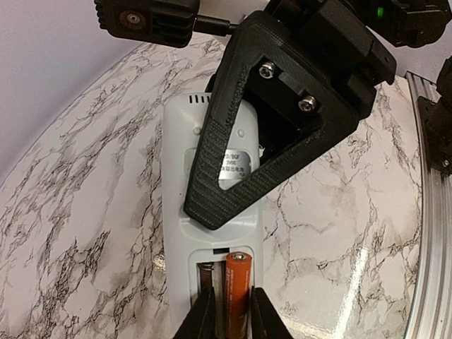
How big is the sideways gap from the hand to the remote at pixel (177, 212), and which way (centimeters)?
left by 2.2
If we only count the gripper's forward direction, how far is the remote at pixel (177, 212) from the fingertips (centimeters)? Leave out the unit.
1.4
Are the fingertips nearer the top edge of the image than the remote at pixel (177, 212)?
no
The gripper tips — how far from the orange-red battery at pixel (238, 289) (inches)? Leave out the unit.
0.4
